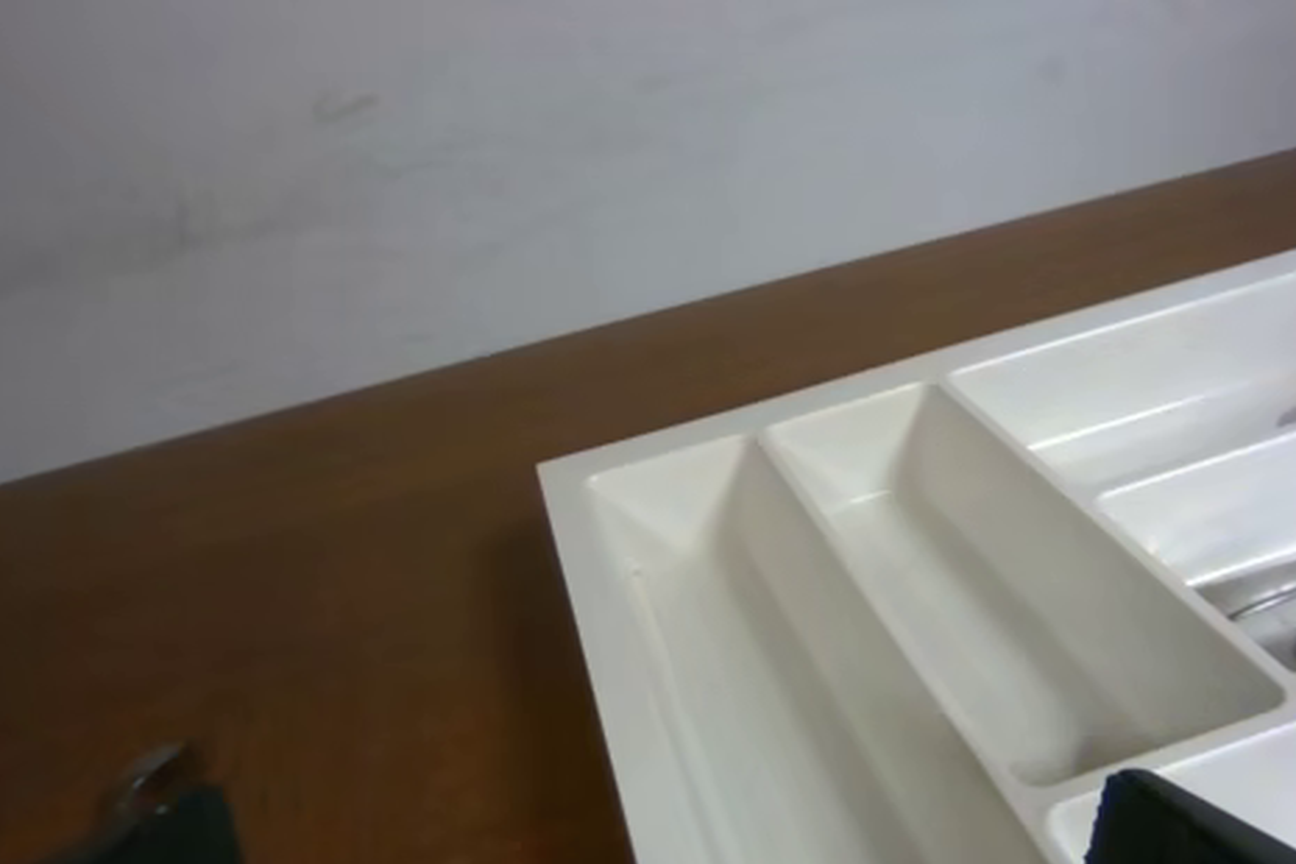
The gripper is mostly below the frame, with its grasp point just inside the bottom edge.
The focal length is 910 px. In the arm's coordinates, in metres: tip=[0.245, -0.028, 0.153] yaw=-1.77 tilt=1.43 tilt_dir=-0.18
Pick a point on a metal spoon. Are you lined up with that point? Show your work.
Metal spoon: at (1255, 589)
Spot straight below the gripper: below the picture
Offset right in the picture ≈ 0.183 m
Offset up in the picture ≈ 0.186 m
Picture right, in the arm's axes = (cos(yaw), sin(yaw)) = (cos(-1.77), sin(-1.77)) = (-0.198, -0.980)
Picture up, in the arm's axes = (-sin(yaw), cos(yaw)) = (0.980, -0.198)
Move = offset right * picture right + offset up * picture up = 0.183 * (-0.198, -0.980) + 0.186 * (0.980, -0.198) = (0.146, -0.216) m
New position = tip + move = (0.245, -0.028) + (0.146, -0.216) = (0.391, -0.244) m
Distance to move = sqrt(0.146^2 + (-0.216)^2) = 0.261 m
Lined up (within 0.02 m)? 0.261 >= 0.02, so no
